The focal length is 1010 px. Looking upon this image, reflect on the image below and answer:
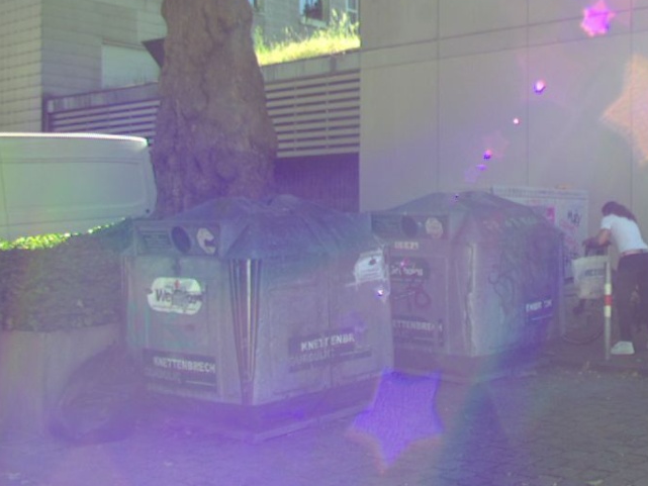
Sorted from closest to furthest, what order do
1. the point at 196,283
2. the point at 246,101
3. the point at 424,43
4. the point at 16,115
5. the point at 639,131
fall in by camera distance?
1. the point at 196,283
2. the point at 246,101
3. the point at 639,131
4. the point at 424,43
5. the point at 16,115

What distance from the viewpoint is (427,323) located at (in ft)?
28.8

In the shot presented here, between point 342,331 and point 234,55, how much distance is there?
5.75 meters

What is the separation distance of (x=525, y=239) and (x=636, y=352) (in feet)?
5.95

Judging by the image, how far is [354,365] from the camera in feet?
23.9

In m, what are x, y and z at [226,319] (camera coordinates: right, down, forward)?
(-0.63, 0.49, 6.76)

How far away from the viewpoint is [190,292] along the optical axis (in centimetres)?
704

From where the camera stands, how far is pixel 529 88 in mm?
14201

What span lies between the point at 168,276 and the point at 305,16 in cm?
2309

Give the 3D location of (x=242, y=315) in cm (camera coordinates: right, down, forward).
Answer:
(-51, 45, 657)

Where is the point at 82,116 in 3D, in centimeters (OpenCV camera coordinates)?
(-522, -269, 2261)

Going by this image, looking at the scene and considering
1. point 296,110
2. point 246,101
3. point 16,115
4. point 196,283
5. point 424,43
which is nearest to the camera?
point 196,283

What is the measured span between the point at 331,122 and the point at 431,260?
881 centimetres

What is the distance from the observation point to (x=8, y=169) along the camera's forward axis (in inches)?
596

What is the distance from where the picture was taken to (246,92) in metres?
12.2

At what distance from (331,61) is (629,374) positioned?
947cm

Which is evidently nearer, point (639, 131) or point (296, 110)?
point (639, 131)

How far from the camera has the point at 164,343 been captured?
7.29m

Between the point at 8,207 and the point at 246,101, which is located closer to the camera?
the point at 246,101

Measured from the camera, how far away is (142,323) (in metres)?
7.47

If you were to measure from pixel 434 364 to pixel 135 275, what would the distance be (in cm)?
284

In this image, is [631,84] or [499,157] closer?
[631,84]

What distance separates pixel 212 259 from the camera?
692 centimetres
